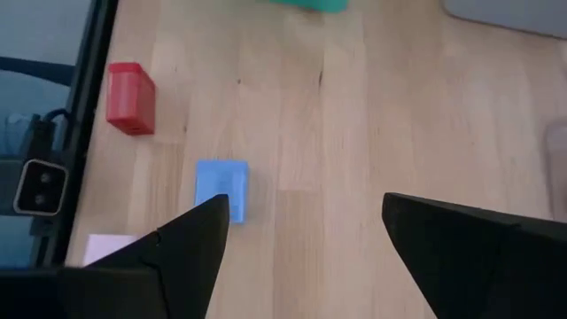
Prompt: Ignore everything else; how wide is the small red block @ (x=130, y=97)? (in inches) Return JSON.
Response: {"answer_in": 1.8}

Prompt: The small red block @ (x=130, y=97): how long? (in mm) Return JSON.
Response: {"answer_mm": 67}

